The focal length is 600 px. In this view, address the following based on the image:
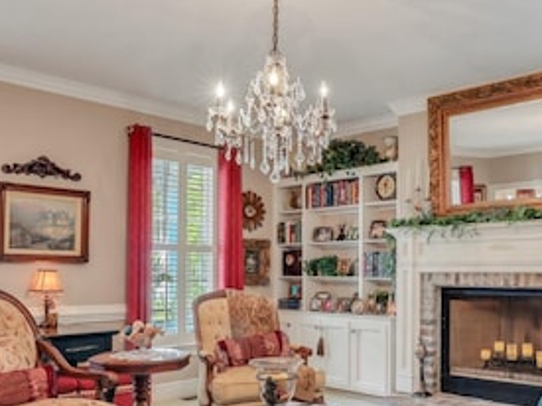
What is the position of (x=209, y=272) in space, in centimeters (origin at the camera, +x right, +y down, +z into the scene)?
(-61, 75, 639)

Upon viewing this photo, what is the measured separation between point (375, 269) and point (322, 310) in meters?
0.77

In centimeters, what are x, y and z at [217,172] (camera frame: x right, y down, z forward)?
(-52, -30, 652)

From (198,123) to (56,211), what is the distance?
1.74 meters

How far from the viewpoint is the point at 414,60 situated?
4667 millimetres

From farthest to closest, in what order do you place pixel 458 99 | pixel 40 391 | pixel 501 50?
pixel 458 99
pixel 501 50
pixel 40 391

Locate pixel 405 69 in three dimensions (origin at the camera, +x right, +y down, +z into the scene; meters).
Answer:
(1.10, -1.06, 4.90)

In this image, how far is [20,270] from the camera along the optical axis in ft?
17.2

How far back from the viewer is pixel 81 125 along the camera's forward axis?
5702 millimetres

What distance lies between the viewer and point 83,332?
209 inches

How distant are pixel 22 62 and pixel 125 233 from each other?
1.65 metres

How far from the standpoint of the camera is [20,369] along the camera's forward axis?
12.1 ft

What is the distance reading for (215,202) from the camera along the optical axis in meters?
6.48

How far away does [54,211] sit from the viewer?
5431 mm

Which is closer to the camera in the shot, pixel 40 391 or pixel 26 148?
pixel 40 391

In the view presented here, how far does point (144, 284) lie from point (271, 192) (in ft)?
6.72

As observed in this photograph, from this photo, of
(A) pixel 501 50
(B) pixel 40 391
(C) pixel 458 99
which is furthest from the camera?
(C) pixel 458 99

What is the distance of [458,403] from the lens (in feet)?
16.4

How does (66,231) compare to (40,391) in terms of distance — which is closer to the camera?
(40,391)

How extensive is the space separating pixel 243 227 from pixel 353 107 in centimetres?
177

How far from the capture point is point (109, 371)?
391 centimetres

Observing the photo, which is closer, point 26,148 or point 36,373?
point 36,373

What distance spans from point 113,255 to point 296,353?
212cm
